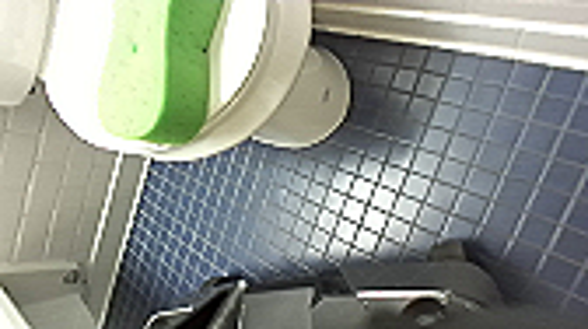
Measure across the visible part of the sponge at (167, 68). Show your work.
True span ~ 11.3 cm
Endpoints: (107, 60), (207, 74)
Span in the image = sqrt((207 - 107)**2 + (74 - 60)**2) = 101 px
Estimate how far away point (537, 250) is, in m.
0.547
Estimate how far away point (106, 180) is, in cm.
101.2
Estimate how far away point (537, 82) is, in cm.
56.2
